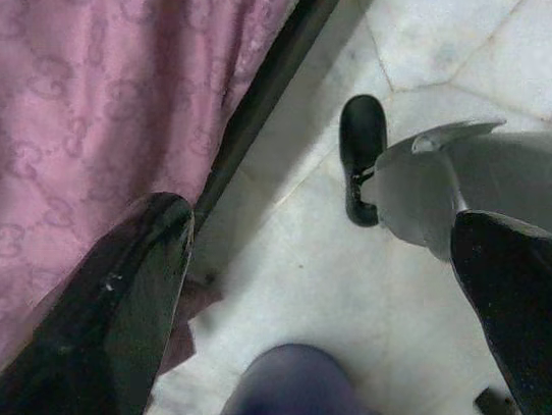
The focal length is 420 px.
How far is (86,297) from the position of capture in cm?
6.3

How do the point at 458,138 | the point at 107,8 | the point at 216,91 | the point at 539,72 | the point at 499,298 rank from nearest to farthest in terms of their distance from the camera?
the point at 499,298 → the point at 107,8 → the point at 216,91 → the point at 458,138 → the point at 539,72

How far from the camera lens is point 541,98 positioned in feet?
1.837

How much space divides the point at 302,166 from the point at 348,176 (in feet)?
0.233

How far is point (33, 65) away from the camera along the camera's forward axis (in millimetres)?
150

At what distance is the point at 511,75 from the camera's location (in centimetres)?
55.6

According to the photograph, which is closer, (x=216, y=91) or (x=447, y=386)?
(x=216, y=91)

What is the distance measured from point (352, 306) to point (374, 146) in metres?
0.254

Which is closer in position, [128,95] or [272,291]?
[128,95]

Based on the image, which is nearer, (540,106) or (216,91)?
(216,91)

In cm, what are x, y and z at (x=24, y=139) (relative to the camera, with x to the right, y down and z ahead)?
(-9.4, -2.6, 15.9)

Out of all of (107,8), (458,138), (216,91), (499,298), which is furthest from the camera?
(458,138)

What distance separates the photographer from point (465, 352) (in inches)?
25.75

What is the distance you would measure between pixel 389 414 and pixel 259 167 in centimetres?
46.7

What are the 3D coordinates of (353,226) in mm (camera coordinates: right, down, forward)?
(118, 30, 627)

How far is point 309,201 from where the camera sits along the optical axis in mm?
624

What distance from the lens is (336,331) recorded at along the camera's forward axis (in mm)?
667

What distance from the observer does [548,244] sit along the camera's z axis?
0.236 feet

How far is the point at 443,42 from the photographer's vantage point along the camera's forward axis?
0.552m

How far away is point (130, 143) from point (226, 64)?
0.052m

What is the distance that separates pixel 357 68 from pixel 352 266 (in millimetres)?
295

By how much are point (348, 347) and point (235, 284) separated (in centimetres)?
20.9

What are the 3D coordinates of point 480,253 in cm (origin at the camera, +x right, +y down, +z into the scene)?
(4.5, 1.0, 9.0)
